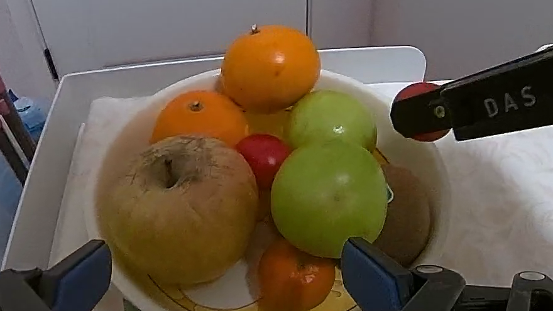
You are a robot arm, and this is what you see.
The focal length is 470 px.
Is the tan apple at (181, 212)'s width bigger than 30 mm?
yes
Quick check: width of the green apple at (328, 192)? No need to be exact.
approximately 49 mm
Give the 3D distance separating the kiwi at (405, 234) and the tan apple at (181, 212). No need to be exact.
approximately 106 mm
What's the depth of the kiwi at (405, 234) in this frame? No need to be exact.
approximately 209 mm
